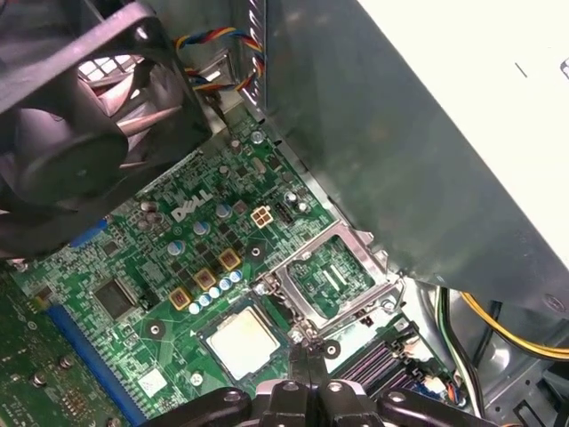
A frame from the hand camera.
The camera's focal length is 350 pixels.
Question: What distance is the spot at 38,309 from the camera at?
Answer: 0.190 metres

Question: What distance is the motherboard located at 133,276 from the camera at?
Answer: 0.209 metres

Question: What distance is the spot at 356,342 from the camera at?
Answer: 0.214 metres

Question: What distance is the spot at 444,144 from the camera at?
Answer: 0.087 metres

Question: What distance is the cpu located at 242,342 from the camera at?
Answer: 0.205 metres

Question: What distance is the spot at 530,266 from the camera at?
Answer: 0.089 metres

